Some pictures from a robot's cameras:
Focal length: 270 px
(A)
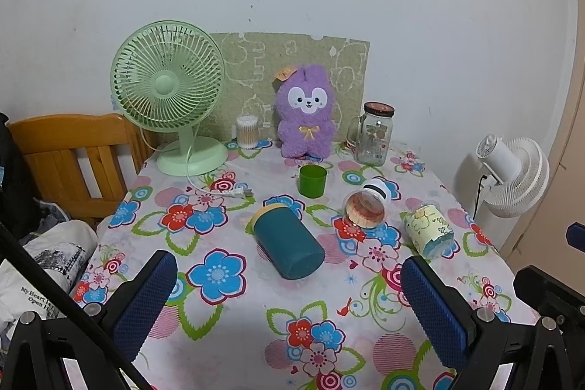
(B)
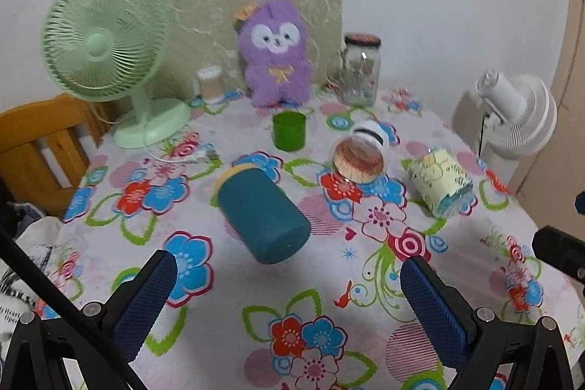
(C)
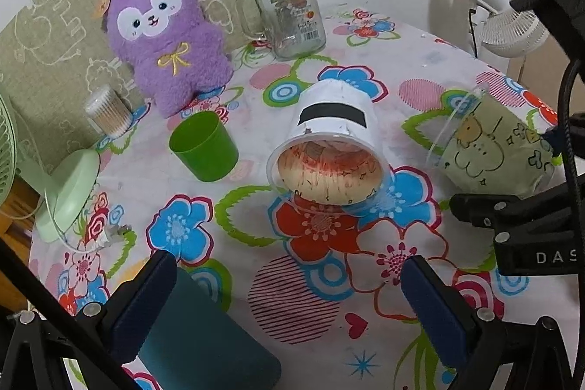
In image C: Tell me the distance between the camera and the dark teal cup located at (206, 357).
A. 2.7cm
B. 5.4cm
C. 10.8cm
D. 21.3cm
C

